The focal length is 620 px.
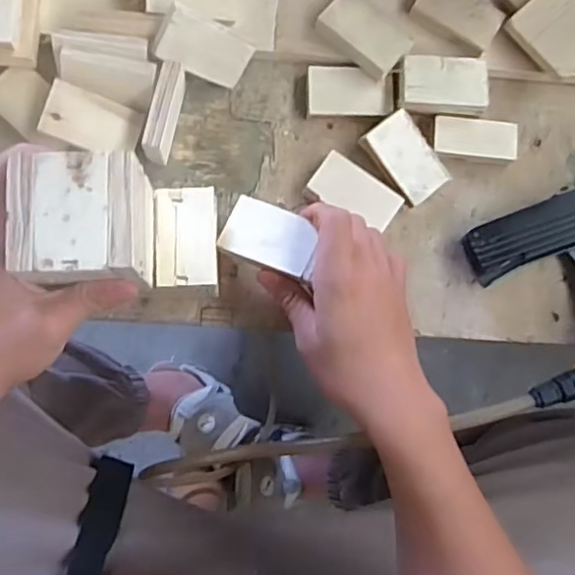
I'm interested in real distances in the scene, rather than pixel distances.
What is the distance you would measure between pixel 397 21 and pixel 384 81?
53 millimetres

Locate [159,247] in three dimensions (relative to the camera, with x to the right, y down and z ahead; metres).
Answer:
(-0.090, -0.028, 0.435)

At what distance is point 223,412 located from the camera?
0.860m

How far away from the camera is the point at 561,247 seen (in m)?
0.502

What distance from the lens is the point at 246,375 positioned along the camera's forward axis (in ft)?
3.754

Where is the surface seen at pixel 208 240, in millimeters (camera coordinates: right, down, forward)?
(-56, -34, 442)

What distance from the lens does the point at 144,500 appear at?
559 millimetres

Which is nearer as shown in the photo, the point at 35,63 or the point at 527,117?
the point at 35,63

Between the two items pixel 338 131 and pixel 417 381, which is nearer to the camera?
pixel 417 381

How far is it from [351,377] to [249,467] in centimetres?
53.2

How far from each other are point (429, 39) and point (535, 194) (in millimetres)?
159

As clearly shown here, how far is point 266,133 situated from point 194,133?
0.061 meters

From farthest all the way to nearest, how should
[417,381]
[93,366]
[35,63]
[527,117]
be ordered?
[93,366], [527,117], [35,63], [417,381]

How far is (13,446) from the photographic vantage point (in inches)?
22.78

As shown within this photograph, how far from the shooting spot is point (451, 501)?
1.323 feet

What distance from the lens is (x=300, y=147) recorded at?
51.7cm

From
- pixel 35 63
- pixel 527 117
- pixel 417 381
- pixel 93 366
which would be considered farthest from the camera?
pixel 93 366

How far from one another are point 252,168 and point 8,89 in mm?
200

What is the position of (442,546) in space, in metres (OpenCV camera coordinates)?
(0.100, 0.167, 0.399)

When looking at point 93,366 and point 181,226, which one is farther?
point 93,366

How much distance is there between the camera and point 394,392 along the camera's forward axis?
15.99 inches

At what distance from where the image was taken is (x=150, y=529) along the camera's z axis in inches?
20.99

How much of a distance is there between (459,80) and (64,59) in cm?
31.3
